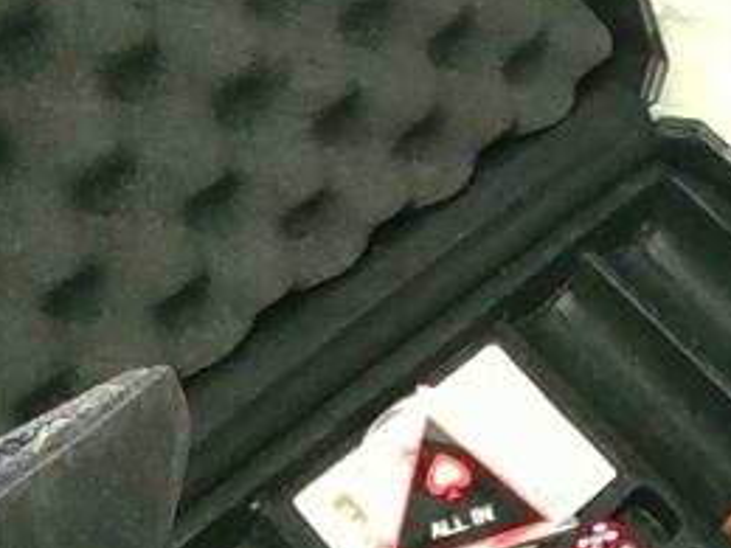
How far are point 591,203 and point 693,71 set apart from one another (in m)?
0.12

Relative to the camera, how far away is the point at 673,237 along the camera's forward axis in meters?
0.47

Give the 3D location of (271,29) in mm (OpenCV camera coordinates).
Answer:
(-28, -77, 388)

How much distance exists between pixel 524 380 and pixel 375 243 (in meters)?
0.07

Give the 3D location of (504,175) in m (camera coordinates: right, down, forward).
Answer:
(0.051, -0.035, 0.434)

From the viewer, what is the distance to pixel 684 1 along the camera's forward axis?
21.64 inches

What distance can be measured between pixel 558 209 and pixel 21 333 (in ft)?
0.61

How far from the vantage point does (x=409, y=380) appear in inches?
16.81

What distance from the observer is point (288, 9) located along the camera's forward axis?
0.39 metres

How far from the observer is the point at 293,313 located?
1.383 ft

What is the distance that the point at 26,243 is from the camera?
0.37 meters

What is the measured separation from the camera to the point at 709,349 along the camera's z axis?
451 millimetres

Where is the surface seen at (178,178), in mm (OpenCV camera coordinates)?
(-56, -30, 388)

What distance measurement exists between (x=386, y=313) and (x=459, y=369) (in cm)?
4.1

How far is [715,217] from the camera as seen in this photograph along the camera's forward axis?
1.487 feet

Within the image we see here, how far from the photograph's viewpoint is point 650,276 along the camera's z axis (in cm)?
46.8

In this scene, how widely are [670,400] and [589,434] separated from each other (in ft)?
0.12

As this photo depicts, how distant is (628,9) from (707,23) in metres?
0.12
